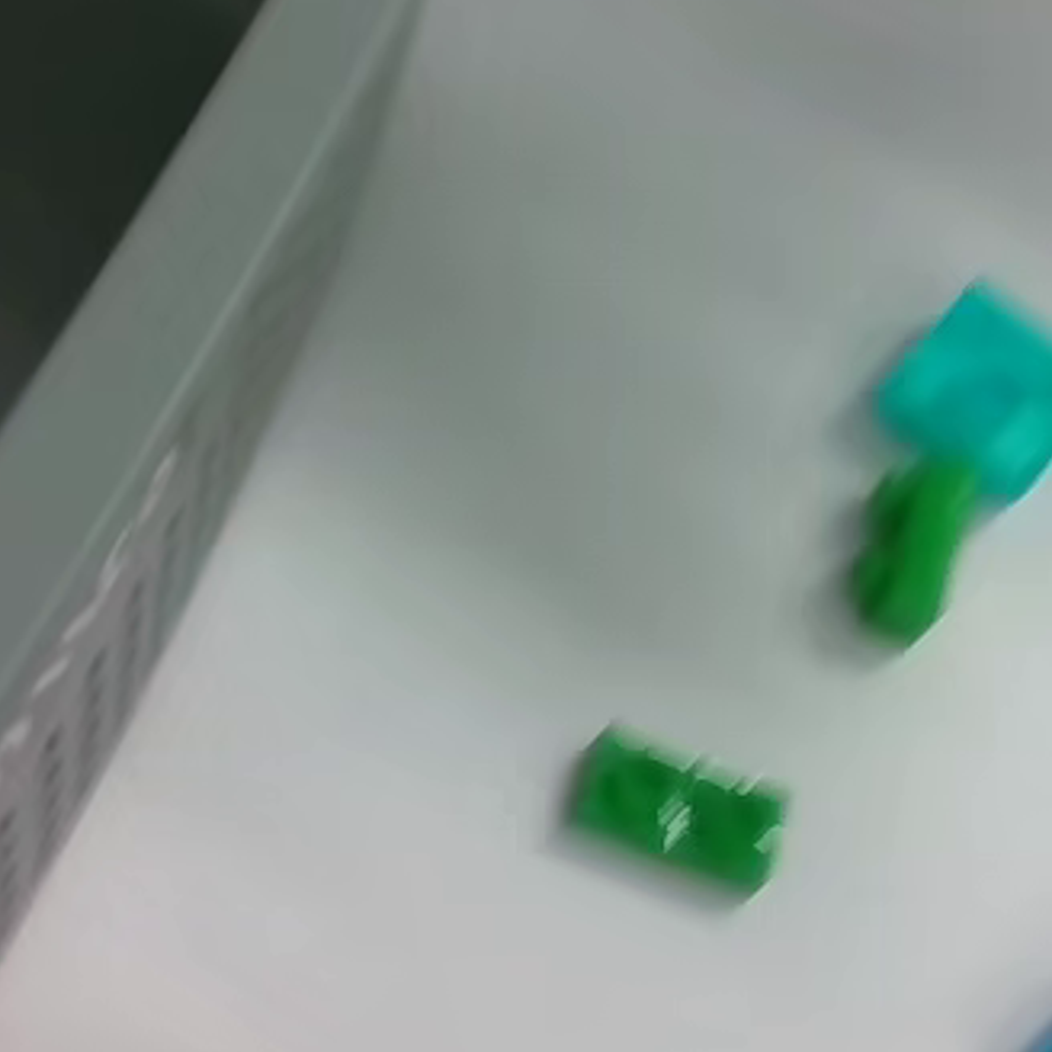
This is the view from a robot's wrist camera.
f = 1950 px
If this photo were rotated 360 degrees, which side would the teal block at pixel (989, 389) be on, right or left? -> right
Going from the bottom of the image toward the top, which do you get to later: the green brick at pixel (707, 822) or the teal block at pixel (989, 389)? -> the teal block
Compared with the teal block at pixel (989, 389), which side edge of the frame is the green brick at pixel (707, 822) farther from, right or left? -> right
